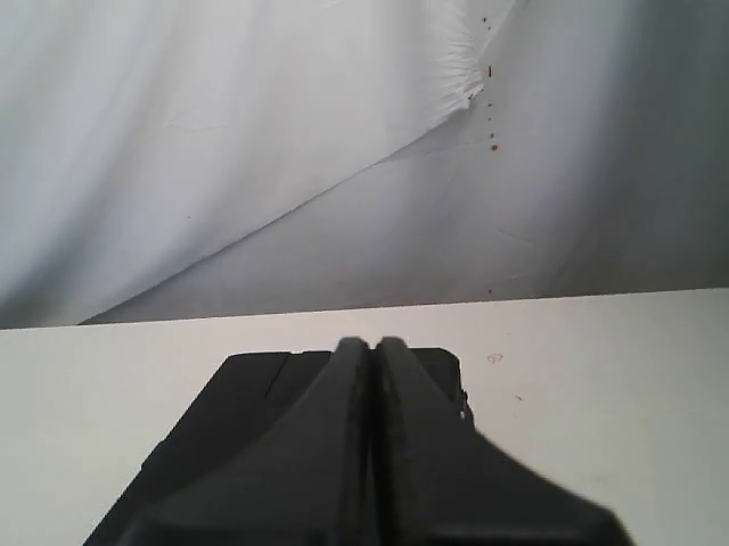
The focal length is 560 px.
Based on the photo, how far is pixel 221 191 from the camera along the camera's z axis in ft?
2.99

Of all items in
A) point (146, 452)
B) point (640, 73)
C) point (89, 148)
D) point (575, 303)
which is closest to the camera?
point (146, 452)

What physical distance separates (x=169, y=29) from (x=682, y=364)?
783mm

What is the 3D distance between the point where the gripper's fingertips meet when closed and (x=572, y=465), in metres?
0.36

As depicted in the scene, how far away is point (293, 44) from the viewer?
82.9 centimetres

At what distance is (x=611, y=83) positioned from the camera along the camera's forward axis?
0.83m

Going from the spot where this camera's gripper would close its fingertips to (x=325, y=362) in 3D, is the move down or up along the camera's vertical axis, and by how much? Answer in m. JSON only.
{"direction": "down", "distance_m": 0.064}

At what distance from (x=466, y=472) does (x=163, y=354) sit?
633mm

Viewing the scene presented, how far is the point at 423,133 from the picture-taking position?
864mm

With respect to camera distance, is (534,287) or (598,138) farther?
(534,287)

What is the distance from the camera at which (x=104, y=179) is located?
2.980ft

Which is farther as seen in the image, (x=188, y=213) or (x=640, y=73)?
(x=188, y=213)

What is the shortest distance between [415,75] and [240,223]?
0.37 metres

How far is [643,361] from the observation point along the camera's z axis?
1.768 feet

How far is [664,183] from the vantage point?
0.88m

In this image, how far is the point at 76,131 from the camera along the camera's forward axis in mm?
880

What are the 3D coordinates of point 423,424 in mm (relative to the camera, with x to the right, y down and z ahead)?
(8, 25, 80)

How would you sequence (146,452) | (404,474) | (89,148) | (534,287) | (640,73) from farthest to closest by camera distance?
1. (534,287)
2. (89,148)
3. (640,73)
4. (146,452)
5. (404,474)

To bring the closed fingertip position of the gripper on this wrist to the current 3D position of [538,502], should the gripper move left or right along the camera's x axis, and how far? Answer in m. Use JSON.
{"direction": "right", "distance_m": 0.017}

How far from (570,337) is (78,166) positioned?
0.77 m

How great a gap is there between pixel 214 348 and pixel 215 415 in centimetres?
21.7

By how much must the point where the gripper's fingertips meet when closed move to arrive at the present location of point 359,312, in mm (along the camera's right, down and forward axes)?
(-7, 43, 571)

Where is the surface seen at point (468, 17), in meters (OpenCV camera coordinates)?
(0.151, -0.334, 0.811)

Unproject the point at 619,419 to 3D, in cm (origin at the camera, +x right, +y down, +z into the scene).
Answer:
(21.0, 14.0, 46.7)

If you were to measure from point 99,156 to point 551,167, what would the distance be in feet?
2.34

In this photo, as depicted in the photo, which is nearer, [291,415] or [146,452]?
[291,415]

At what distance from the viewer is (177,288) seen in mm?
986
